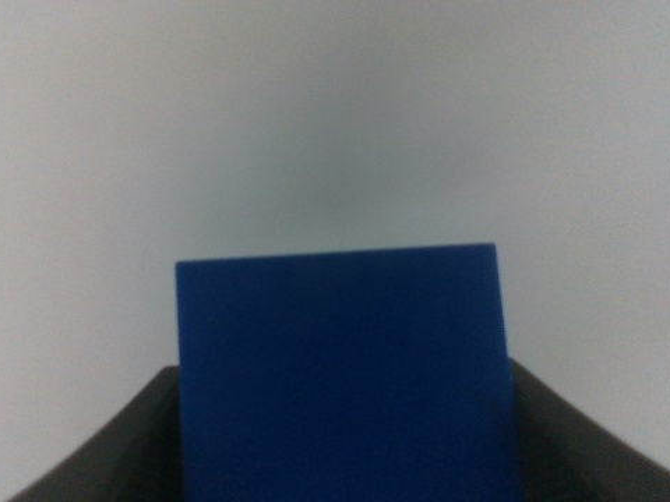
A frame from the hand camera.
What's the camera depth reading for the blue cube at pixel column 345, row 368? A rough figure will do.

10cm

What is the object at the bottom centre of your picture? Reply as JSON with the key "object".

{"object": "blue block"}

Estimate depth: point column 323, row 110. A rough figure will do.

22cm

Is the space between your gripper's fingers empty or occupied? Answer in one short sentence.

It is occupied, with an object between the fingers.

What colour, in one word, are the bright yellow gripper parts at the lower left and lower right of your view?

Black

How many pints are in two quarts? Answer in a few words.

Four pints

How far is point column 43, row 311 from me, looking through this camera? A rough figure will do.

20cm

